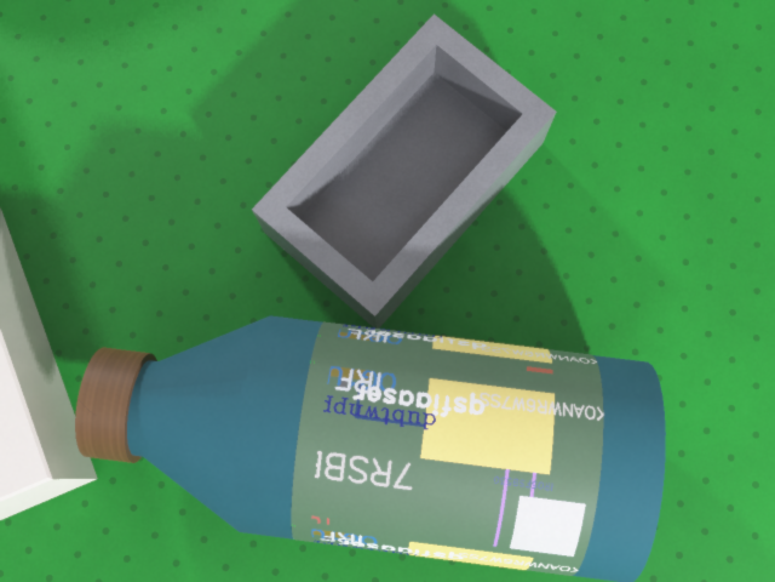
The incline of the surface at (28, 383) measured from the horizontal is 90 deg.
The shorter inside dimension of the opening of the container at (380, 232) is 33 mm.
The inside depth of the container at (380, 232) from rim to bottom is 19 mm.
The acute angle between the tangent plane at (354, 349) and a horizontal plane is 44 deg.
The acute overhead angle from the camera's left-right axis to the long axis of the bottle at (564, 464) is 7 deg.
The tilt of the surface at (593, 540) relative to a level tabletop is 39 deg.
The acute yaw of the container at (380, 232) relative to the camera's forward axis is 45 deg.
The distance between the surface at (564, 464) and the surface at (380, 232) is 98 mm.
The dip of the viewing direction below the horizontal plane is 79 deg.
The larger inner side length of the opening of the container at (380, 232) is 67 mm.
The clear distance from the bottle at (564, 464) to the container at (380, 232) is 4 mm.
